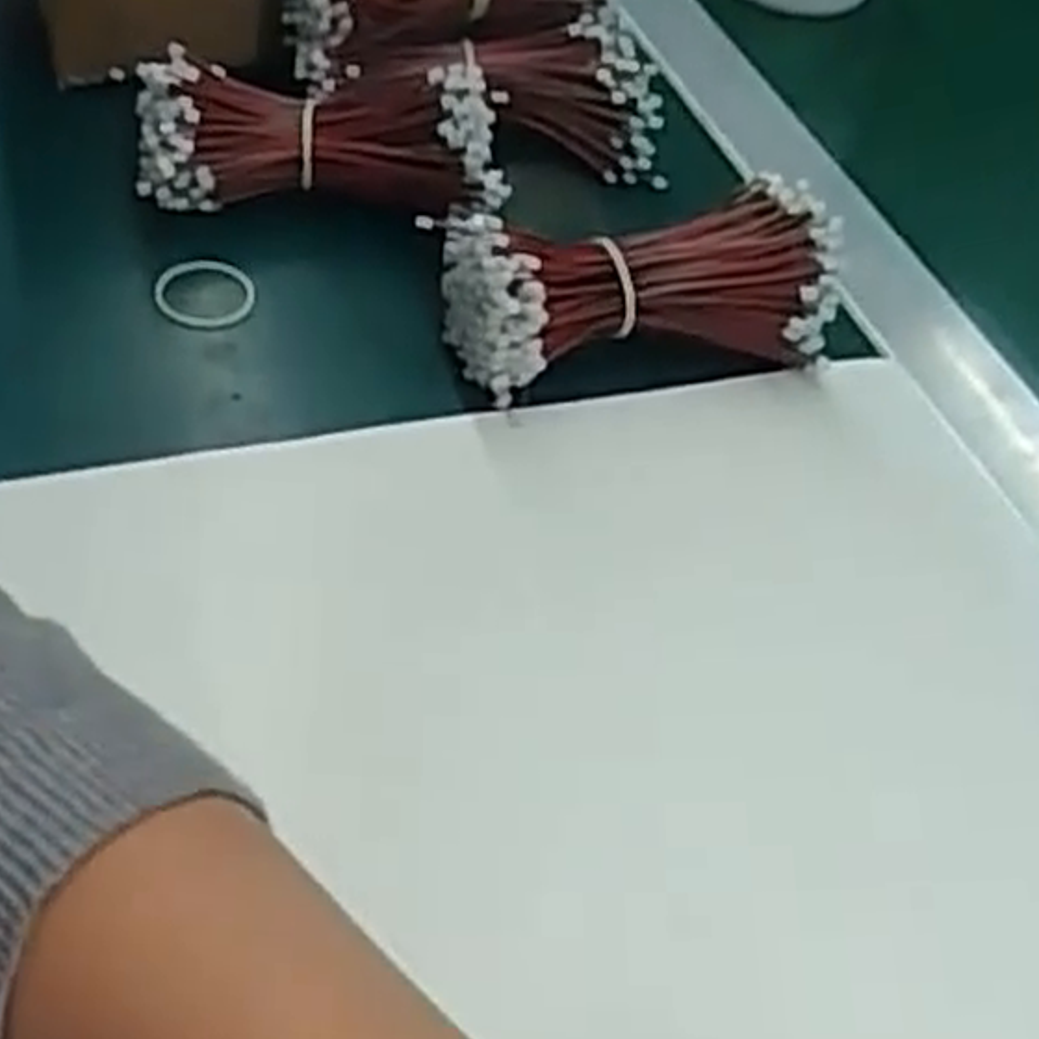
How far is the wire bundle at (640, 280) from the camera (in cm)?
48.9
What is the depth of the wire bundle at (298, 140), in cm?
54.3
